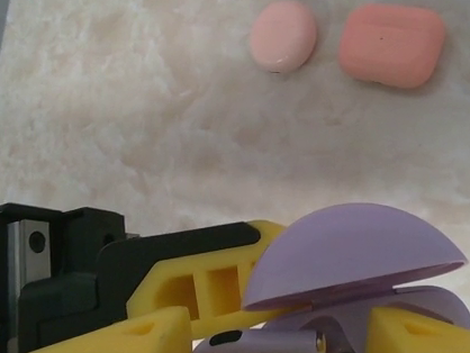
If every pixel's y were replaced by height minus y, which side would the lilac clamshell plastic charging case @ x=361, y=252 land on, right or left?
Right.
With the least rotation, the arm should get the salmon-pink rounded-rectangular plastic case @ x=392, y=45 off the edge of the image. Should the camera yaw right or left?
Left.
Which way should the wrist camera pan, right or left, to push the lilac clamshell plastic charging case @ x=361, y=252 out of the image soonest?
Left.
